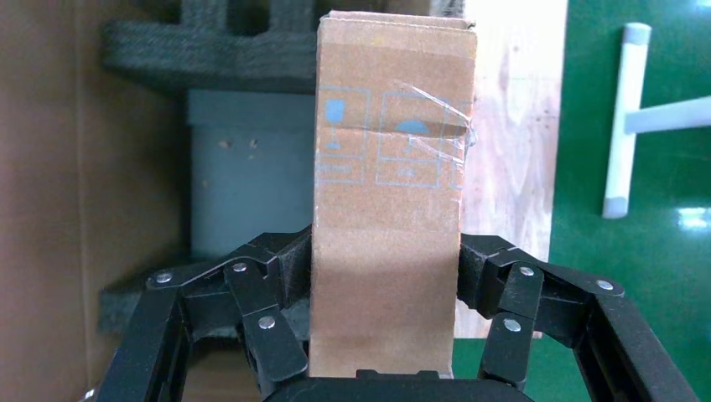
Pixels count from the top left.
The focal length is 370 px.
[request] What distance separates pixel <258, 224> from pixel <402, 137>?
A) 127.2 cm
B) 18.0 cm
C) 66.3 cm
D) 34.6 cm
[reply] D) 34.6 cm
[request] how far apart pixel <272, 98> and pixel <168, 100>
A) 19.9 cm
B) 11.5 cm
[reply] B) 11.5 cm
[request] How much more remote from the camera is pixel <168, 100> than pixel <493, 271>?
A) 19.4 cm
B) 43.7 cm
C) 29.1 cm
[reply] C) 29.1 cm
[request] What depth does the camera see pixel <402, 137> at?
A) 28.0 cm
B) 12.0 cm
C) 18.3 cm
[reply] B) 12.0 cm
